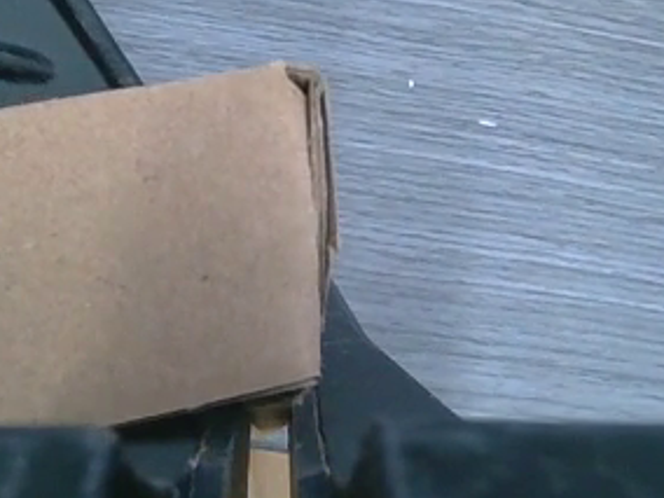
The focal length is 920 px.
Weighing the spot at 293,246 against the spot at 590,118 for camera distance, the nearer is the spot at 293,246.
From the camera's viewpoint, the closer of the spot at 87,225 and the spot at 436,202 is the spot at 87,225.
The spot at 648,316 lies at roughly 222 millimeters from the camera.
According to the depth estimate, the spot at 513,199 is 226 millimeters from the camera.
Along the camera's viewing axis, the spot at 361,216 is 220 millimeters out.
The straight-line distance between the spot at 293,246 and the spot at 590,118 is 173 millimeters.
